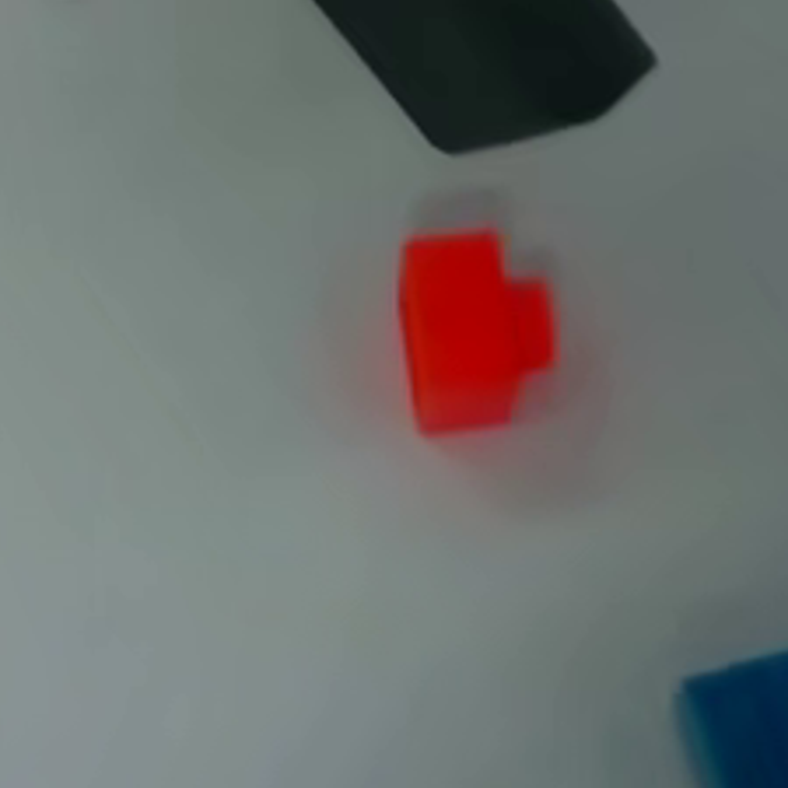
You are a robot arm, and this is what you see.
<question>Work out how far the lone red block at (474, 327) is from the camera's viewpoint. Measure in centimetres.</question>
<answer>20.1cm.</answer>
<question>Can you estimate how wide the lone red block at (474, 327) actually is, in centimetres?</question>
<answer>1.6cm.</answer>
